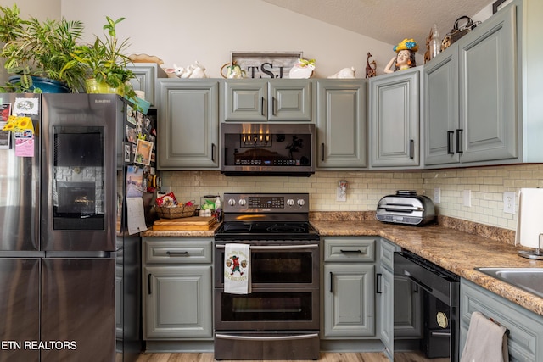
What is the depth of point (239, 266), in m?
1.990
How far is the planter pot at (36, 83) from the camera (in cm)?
176.7
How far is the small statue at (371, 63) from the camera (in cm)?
246.9
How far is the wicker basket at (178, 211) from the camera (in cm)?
229.7
